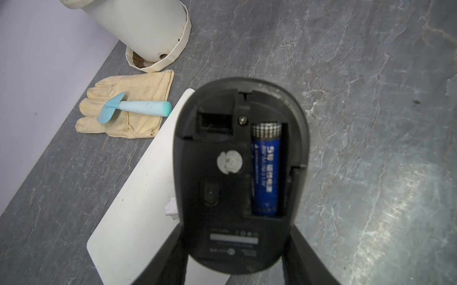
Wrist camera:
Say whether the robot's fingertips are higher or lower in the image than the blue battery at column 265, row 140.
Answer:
lower
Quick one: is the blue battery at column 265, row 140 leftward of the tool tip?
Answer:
nope
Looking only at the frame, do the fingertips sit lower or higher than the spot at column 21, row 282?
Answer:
higher
